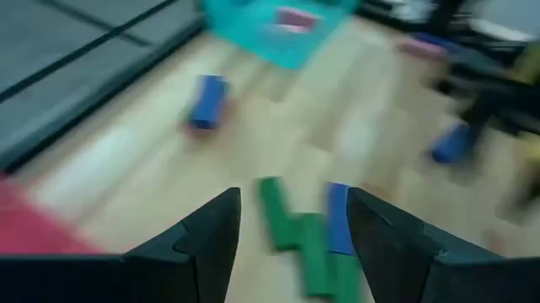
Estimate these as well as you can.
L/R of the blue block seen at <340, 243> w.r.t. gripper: right
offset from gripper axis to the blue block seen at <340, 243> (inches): right: 2.1, down: 4.3
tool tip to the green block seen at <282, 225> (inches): 6.2
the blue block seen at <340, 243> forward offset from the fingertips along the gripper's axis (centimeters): 11.4
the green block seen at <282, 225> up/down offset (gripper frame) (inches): down: 3.8
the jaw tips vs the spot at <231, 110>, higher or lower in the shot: lower
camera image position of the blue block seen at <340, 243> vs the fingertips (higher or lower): lower
